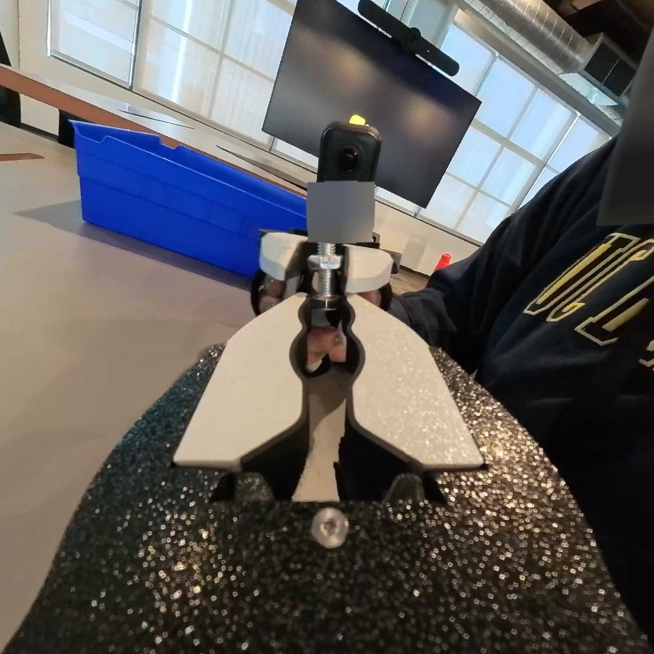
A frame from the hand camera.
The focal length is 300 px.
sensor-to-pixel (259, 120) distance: 3439 millimetres
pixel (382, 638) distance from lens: 41 millimetres
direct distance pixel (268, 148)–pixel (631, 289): 4112 millimetres
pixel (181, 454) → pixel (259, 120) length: 4241 millimetres
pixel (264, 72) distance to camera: 3227 millimetres
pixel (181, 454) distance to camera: 65 millimetres
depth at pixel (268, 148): 3588 millimetres
